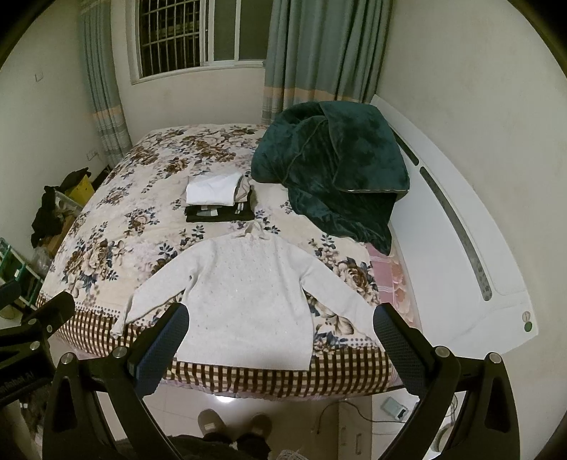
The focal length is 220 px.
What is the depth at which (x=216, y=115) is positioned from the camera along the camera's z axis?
4.984 ft

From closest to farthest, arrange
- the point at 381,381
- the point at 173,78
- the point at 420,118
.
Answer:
1. the point at 381,381
2. the point at 420,118
3. the point at 173,78

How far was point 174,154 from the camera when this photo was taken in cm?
111.3

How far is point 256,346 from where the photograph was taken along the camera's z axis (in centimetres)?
53.0

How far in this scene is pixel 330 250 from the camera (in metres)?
0.773

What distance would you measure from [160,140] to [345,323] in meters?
1.516

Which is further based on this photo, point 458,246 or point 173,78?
point 173,78

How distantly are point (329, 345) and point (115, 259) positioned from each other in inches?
31.65

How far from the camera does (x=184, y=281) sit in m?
0.633

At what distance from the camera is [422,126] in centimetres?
73.4

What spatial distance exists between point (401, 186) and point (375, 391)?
0.773 metres

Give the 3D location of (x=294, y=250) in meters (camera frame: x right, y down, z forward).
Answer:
(0.038, 0.072, 0.751)

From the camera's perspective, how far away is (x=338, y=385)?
474mm

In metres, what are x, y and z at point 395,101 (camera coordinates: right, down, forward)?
(0.637, -0.737, 0.972)

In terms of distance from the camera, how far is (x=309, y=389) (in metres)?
0.469

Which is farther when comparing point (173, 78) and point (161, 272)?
point (173, 78)

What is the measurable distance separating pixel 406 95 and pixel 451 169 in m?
0.592
